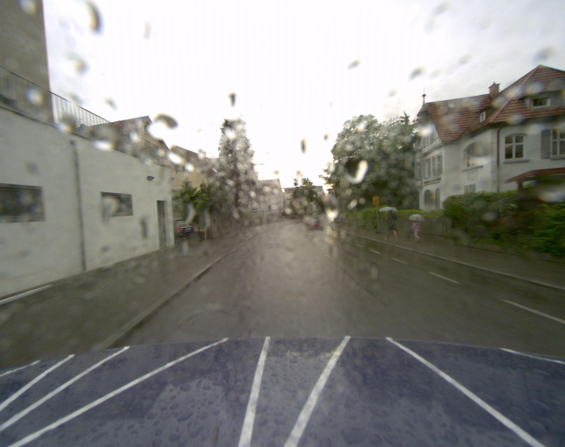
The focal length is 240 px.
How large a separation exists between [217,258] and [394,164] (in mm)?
33058

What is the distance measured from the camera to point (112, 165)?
690cm

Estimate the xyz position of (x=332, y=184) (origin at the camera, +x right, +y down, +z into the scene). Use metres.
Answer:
(7.12, -5.70, 35.16)

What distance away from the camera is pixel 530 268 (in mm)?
6952

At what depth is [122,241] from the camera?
7.29 metres

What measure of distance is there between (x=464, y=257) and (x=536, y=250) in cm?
166

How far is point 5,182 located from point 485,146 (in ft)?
85.3

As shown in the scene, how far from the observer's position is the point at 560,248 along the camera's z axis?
6.48 metres

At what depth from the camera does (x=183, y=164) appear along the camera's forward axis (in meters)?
33.8

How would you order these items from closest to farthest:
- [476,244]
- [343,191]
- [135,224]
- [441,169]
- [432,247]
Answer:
[135,224]
[476,244]
[432,247]
[441,169]
[343,191]

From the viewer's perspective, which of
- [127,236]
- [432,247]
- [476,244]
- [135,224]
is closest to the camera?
[127,236]

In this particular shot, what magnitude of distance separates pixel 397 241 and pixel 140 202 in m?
11.8

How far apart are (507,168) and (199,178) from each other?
32.6m

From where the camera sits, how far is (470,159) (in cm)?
2207

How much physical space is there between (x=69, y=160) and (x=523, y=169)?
25850 mm

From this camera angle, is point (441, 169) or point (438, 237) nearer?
point (438, 237)

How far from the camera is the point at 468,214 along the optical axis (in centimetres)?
944

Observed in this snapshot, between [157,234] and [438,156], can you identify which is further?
[438,156]

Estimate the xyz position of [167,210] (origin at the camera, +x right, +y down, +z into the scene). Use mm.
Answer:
(-5273, -612, 10354)

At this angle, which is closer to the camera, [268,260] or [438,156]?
[268,260]

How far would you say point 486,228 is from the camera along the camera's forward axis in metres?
9.43

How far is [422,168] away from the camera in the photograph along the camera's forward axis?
1119 inches

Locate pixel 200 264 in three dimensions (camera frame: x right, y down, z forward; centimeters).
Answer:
(-272, 136, 761)
